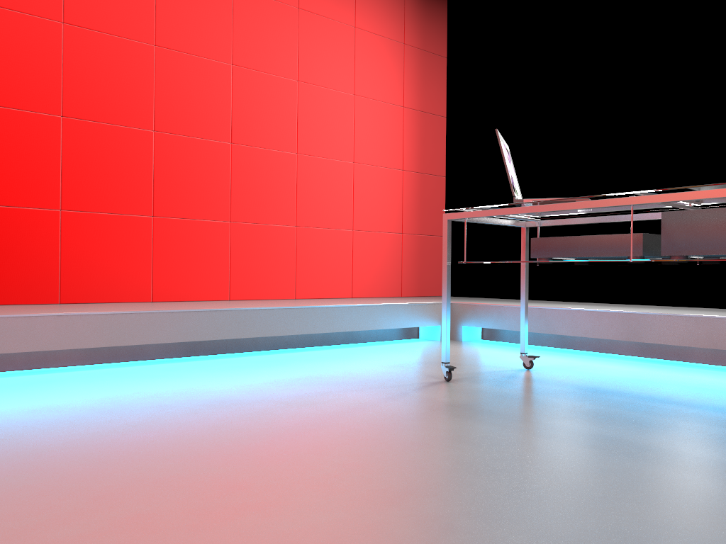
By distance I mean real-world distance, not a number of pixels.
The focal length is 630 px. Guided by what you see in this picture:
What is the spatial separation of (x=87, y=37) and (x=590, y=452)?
3.29m

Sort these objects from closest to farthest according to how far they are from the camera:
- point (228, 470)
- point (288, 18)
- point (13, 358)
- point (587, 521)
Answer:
1. point (587, 521)
2. point (228, 470)
3. point (13, 358)
4. point (288, 18)

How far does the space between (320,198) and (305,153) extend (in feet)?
1.09

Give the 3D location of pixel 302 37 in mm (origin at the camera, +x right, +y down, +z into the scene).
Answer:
(-418, -1620, 4333)

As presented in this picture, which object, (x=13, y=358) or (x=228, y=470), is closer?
(x=228, y=470)

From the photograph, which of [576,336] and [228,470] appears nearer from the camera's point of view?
[228,470]

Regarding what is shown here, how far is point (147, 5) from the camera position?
364 centimetres

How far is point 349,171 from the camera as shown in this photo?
15.1 feet

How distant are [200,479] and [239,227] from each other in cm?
287

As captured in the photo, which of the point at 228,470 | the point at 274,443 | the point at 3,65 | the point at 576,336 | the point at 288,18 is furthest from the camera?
the point at 288,18

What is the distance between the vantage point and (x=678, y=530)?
1060 millimetres

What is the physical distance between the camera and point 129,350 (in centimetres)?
298

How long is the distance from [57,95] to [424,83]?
2819 mm

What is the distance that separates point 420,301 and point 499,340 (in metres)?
0.57

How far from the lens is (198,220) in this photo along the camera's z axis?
385cm

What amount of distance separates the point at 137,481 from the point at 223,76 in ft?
10.4

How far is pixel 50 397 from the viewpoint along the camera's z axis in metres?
2.12

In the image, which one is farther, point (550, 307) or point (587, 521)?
point (550, 307)

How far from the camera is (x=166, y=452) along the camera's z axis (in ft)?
4.88

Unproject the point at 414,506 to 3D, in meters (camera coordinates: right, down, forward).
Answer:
(0.09, 0.43, 1.15)

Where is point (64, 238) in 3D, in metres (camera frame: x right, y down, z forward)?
(-1.60, -0.18, 3.36)

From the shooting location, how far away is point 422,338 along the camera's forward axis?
419cm

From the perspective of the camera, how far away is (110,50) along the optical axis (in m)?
3.51
